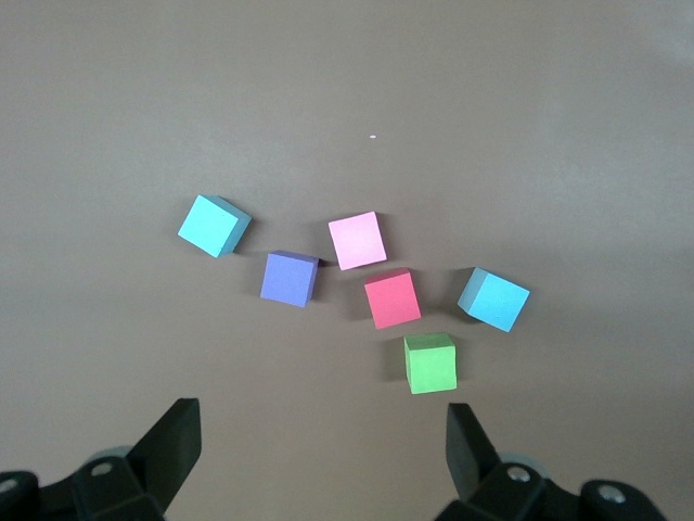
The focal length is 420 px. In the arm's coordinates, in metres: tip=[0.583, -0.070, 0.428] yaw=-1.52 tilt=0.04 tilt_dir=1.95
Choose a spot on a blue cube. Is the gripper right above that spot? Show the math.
Blue cube: at (290, 271)
Spot straight below the gripper: (354, 278)
Offset right in the image ≈ -0.080 m
Offset up in the image ≈ 0.017 m
Image right, in the arm's axes = (cos(yaw), sin(yaw)) = (cos(-1.52), sin(-1.52)) = (0.051, -0.999)
Image up, in the arm's axes = (-sin(yaw), cos(yaw)) = (0.999, 0.051)
Move = offset right × image right + offset up × image up = -0.080 × (0.051, -0.999) + 0.017 × (0.999, 0.051) = (0.013, 0.081) m
Target = tip + move = (0.583, -0.070) + (0.013, 0.081) = (0.596, 0.011) m
Distance to move = √(0.013² + 0.081²) = 0.082 m
Lined up (within 0.02 m)? 0.082 ≥ 0.02, so no
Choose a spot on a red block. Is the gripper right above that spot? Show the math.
Red block: at (392, 295)
Spot straight below the gripper: (354, 278)
Offset right in the image ≈ 0.049 m
Offset up in the image ≈ -0.016 m
Image right, in the arm's axes = (cos(yaw), sin(yaw)) = (cos(-1.52), sin(-1.52)) = (0.051, -0.999)
Image up, in the arm's axes = (-sin(yaw), cos(yaw)) = (0.999, 0.051)
Move = offset right × image right + offset up × image up = 0.049 × (0.051, -0.999) + (-0.016) × (0.999, 0.051) = (-0.013, -0.050) m
Target = tip + move = (0.583, -0.070) + (-0.013, -0.050) = (0.570, -0.120) m
Distance to move = √((-0.013)² + (-0.050)²) = 0.052 m
Lined up (within 0.02 m)? 0.052 ≥ 0.02, so no
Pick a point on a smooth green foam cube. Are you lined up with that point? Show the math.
Smooth green foam cube: at (429, 353)
Spot straight below the gripper: (354, 278)
Offset right in the image ≈ 0.098 m
Offset up in the image ≈ -0.091 m
Image right, in the arm's axes = (cos(yaw), sin(yaw)) = (cos(-1.52), sin(-1.52)) = (0.051, -0.999)
Image up, in the arm's axes = (-sin(yaw), cos(yaw)) = (0.999, 0.051)
Move = offset right × image right + offset up × image up = 0.098 × (0.051, -0.999) + (-0.091) × (0.999, 0.051) = (-0.086, -0.103) m
Target = tip + move = (0.583, -0.070) + (-0.086, -0.103) = (0.497, -0.173) m
Distance to move = √((-0.086)² + (-0.103)²) = 0.134 m
Lined up (within 0.02 m)? 0.134 ≥ 0.02, so no
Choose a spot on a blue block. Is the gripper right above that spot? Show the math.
Blue block: at (490, 299)
Spot straight below the gripper: (354, 278)
Offset right in the image ≈ 0.174 m
Offset up in the image ≈ -0.021 m
Image right, in the arm's axes = (cos(yaw), sin(yaw)) = (cos(-1.52), sin(-1.52)) = (0.051, -0.999)
Image up, in the arm's axes = (-sin(yaw), cos(yaw)) = (0.999, 0.051)
Move = offset right × image right + offset up × image up = 0.174 × (0.051, -0.999) + (-0.021) × (0.999, 0.051) = (-0.012, -0.175) m
Target = tip + move = (0.583, -0.070) + (-0.012, -0.175) = (0.571, -0.245) m
Distance to move = √((-0.012)² + (-0.175)²) = 0.175 m
Lined up (within 0.02 m)? 0.175 ≥ 0.02, so no
